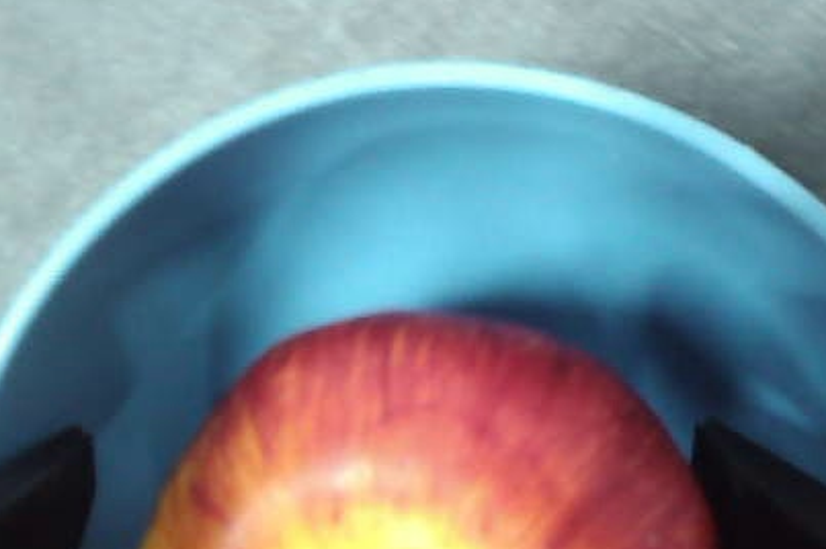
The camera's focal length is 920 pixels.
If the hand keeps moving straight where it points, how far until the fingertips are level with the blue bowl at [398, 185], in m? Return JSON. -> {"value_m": 0.024}
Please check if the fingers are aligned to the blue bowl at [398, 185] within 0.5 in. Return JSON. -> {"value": false}
